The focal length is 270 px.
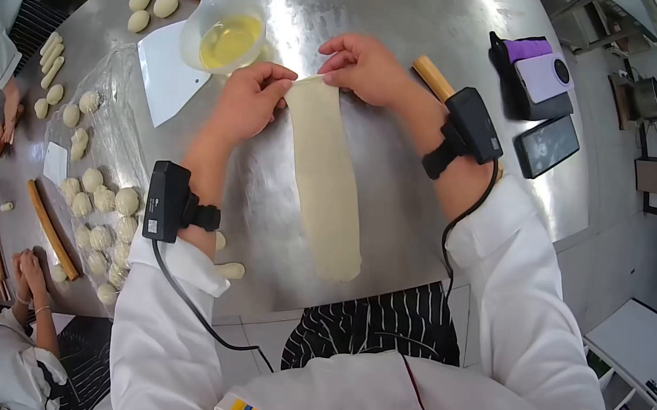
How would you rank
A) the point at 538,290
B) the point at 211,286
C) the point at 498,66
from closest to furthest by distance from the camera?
the point at 538,290 → the point at 211,286 → the point at 498,66

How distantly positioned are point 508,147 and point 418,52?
21.0 cm

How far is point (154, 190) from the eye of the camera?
20.1 cm

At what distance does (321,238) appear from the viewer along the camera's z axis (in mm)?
382

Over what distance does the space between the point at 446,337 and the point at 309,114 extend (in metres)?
0.44

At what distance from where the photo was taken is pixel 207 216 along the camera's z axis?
261mm

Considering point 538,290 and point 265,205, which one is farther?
point 265,205

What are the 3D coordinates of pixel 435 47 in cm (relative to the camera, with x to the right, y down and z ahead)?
(17.1, -24.7, 35.3)

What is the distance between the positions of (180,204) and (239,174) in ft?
0.56

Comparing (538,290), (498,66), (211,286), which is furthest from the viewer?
(498,66)

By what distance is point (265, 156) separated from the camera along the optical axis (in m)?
0.38

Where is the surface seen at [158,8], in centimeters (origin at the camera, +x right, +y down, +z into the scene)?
(-29.4, -35.5, 31.7)

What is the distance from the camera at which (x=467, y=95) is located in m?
0.22

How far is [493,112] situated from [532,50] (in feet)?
0.56

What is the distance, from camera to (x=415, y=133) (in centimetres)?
27.7

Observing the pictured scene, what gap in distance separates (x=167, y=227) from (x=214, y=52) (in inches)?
11.15

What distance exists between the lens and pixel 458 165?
0.25m

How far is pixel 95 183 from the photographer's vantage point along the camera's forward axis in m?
0.35

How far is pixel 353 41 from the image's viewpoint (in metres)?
0.28

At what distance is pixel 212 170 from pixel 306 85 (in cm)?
16.3

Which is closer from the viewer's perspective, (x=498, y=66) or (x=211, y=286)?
(x=211, y=286)

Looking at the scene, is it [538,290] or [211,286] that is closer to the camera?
[538,290]

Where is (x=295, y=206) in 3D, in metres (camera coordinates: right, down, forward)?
(-0.046, 0.001, 0.381)
